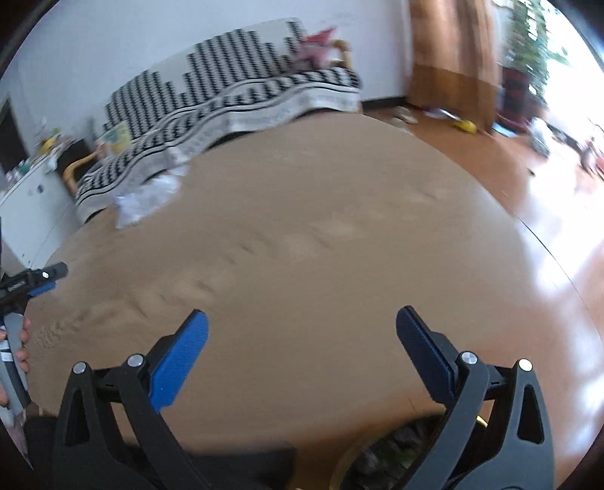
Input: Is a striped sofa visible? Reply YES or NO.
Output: YES
